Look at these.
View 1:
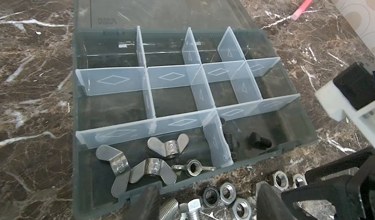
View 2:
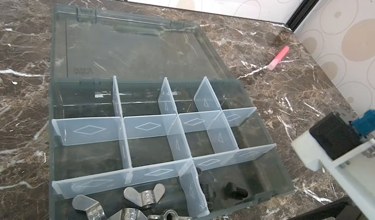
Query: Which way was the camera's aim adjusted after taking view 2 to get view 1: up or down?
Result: down
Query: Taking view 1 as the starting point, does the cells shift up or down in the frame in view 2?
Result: down
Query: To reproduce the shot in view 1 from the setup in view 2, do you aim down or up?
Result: down
